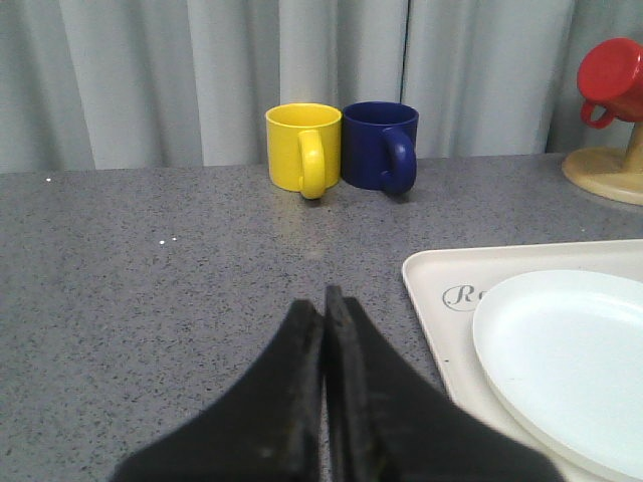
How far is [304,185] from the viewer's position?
0.531m

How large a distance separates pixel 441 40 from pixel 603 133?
0.273 metres

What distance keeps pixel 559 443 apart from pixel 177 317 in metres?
0.274

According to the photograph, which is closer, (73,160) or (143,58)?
(143,58)

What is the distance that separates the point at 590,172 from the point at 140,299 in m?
0.521

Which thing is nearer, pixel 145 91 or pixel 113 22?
pixel 113 22

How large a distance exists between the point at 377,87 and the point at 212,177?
23.4 cm

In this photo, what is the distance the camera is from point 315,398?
9.1 centimetres

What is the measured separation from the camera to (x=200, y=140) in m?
0.645

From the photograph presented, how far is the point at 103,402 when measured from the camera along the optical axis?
0.318 metres

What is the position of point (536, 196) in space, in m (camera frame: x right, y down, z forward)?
(0.243, -0.025, 0.565)

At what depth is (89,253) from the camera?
468mm

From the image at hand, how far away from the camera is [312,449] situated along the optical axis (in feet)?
0.251

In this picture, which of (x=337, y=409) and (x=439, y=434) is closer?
(x=439, y=434)

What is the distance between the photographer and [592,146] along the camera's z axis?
0.685 metres

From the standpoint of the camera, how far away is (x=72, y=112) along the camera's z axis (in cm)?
62.6

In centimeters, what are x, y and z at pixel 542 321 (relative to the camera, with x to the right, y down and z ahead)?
(16.7, 7.8, 37.7)
